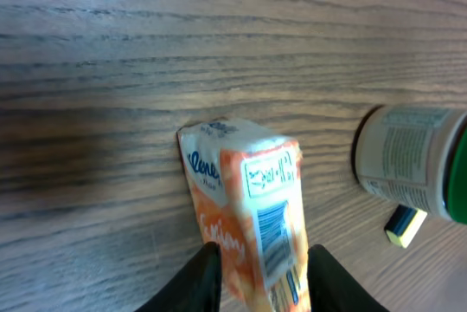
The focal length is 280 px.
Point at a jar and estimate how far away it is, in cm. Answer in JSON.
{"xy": [445, 160], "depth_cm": 14.6}
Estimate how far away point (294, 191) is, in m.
0.090
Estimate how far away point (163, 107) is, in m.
0.114
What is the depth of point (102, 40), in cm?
9.7
